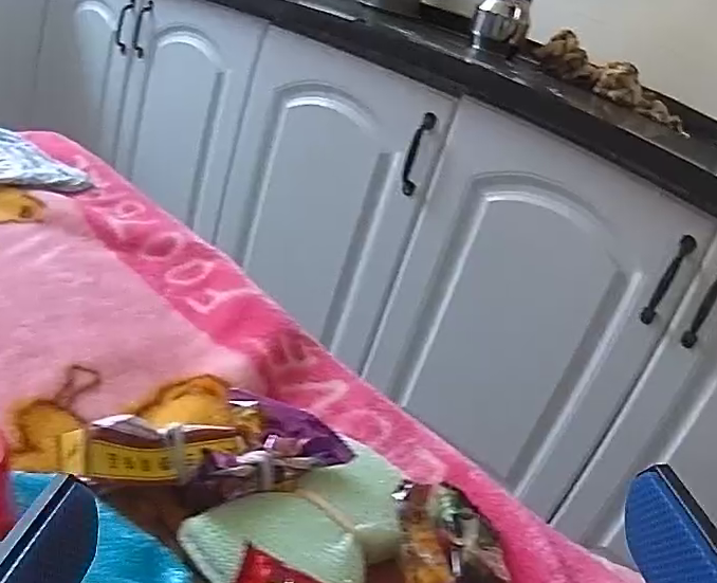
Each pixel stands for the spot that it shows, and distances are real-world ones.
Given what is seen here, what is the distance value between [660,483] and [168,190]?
1323 mm

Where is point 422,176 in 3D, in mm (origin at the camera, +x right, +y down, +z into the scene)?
(94, -170, 947)

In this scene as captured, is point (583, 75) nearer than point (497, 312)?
No

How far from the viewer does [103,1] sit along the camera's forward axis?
4.394 ft

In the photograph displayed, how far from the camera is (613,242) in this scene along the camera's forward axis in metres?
0.795

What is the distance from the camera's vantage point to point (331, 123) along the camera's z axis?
102.6 cm

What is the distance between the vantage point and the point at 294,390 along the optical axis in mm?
423

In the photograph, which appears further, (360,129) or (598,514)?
(360,129)

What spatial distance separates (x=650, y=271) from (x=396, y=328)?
42.1 centimetres

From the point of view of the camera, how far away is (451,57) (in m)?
0.861

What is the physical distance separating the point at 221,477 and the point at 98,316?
0.631 ft

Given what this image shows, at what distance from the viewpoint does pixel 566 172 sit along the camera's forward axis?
0.814m

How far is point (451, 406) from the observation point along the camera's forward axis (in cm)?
101.0

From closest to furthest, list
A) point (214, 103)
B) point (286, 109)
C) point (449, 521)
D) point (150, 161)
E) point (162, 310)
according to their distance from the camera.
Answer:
point (449, 521), point (162, 310), point (286, 109), point (214, 103), point (150, 161)

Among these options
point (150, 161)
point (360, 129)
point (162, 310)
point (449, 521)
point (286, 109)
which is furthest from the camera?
point (150, 161)

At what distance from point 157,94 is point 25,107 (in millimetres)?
581

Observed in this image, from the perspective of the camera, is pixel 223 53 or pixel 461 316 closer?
pixel 461 316

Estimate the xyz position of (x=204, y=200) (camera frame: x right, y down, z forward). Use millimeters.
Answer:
(-303, -181, 1256)

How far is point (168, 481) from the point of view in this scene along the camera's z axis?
298 mm

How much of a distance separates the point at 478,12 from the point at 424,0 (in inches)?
14.45

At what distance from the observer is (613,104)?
105.9cm

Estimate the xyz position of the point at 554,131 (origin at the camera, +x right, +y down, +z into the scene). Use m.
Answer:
(0.253, -0.207, 0.799)

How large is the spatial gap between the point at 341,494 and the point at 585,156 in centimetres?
63.3
